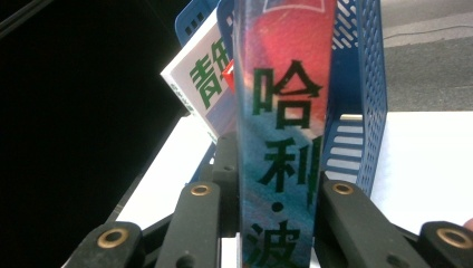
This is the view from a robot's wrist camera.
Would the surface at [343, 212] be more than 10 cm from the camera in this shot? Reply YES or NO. NO
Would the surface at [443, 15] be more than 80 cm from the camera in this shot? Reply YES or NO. YES
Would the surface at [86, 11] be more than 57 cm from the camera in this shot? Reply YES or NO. YES
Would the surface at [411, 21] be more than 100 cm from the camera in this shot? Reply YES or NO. YES
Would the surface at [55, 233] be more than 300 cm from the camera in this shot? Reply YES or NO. NO
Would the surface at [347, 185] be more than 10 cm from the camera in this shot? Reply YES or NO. NO
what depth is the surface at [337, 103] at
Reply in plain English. The surface at [337, 103] sits 45.2 cm from the camera.
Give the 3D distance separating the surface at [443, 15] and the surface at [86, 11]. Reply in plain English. The segment joining the surface at [443, 15] and the surface at [86, 11] has a length of 190.1 cm.
